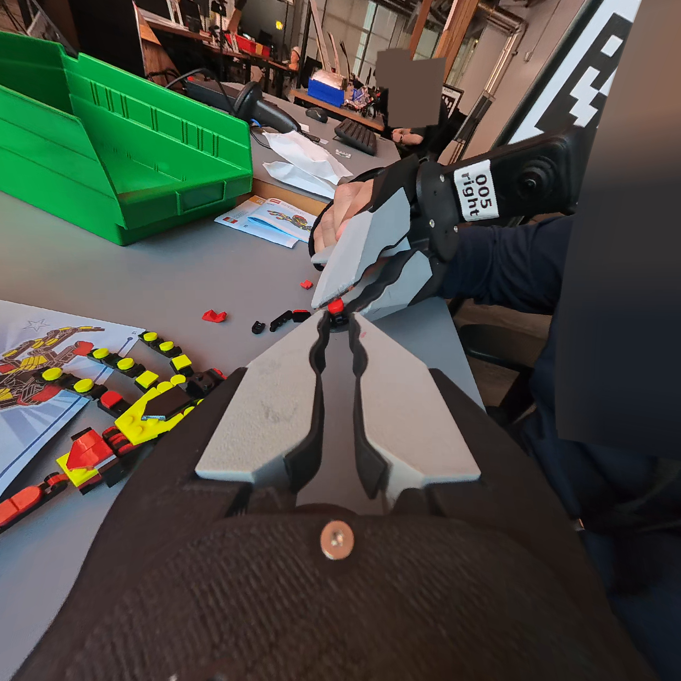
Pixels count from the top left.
Which is nearer to the camera, would you say: point (227, 177) or point (476, 125)?
Point (227, 177).
point (598, 470) or point (176, 170) nearer to camera
Point (598, 470).
Okay, point (62, 567) versus point (398, 432): which one's closer to the camera?
Point (398, 432).
please estimate depth for point (368, 106)
Approximately 2381 millimetres.
